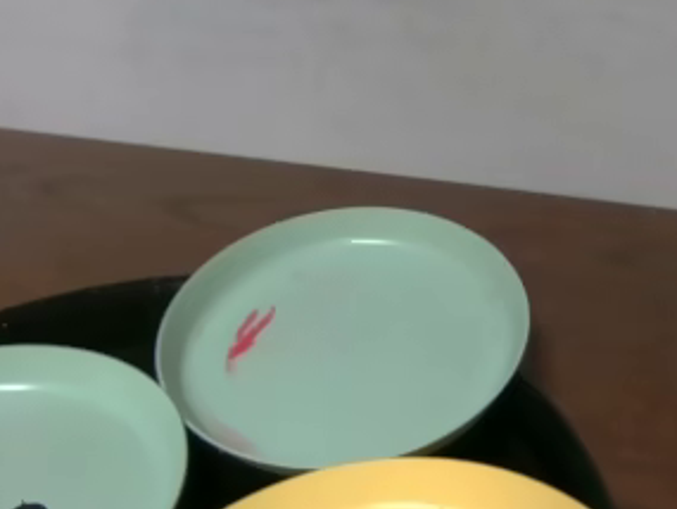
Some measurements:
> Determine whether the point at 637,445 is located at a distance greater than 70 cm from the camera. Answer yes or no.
No.
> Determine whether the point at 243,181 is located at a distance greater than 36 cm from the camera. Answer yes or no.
Yes.
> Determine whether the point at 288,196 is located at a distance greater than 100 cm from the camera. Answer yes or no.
No.
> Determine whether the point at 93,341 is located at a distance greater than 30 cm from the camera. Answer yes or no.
Yes.
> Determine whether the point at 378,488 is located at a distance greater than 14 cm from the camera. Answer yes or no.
Yes.
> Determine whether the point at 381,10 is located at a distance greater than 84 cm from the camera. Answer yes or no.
No.
